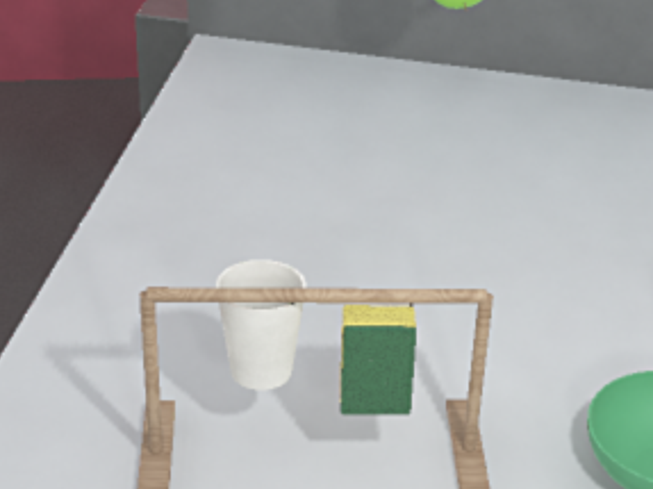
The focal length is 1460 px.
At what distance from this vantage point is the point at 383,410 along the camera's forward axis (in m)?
1.387

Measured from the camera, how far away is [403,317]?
4.427 feet

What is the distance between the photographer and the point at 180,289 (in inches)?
52.94

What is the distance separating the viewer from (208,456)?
146.5cm

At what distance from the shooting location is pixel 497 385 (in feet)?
5.154
